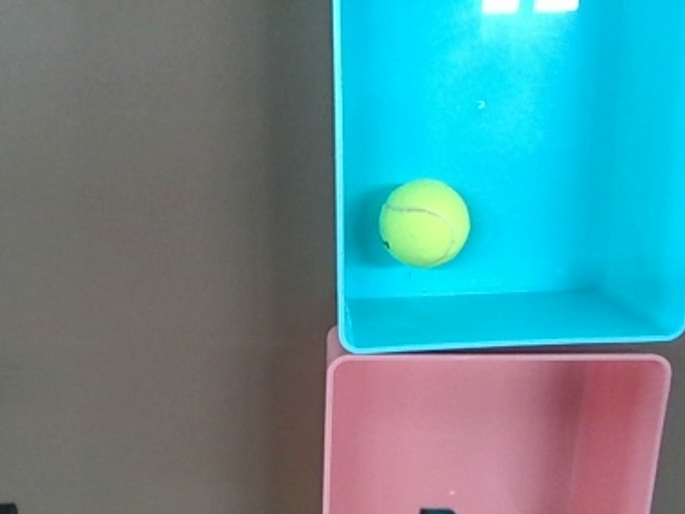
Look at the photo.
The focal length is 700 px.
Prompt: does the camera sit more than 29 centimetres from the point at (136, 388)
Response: yes

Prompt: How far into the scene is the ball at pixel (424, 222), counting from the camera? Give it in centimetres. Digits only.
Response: 50.6

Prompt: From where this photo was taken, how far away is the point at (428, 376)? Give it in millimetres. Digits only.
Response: 591

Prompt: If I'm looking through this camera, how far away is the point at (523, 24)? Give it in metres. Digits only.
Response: 0.546

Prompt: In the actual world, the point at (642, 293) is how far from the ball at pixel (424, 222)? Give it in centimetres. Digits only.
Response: 17.3

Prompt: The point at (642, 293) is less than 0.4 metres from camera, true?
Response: no

